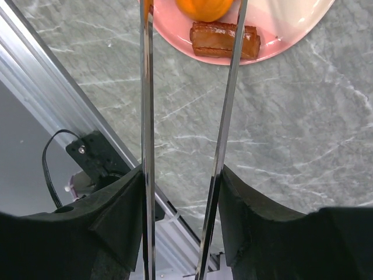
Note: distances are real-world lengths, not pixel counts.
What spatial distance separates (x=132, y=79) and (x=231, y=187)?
0.239 meters

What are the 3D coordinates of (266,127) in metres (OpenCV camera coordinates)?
(0.103, -0.015, 0.310)

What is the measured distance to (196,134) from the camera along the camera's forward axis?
0.328 m

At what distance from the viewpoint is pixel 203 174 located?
1.201 feet

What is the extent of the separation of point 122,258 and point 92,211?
0.030 metres

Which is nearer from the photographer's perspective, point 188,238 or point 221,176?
point 221,176

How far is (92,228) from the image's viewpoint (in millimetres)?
64

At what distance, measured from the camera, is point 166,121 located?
1.061ft

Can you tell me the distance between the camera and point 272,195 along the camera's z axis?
37.1 centimetres

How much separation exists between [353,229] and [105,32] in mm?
303

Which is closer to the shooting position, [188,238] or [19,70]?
[19,70]

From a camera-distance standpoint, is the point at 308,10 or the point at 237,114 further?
the point at 237,114

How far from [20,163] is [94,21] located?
0.945 ft

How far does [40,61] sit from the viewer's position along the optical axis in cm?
29.8

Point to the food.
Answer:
(204, 8)

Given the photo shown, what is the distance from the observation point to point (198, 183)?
37.6cm

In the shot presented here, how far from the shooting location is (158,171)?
0.373 metres

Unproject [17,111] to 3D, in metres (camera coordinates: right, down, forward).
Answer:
(-0.260, -0.041, 0.341)
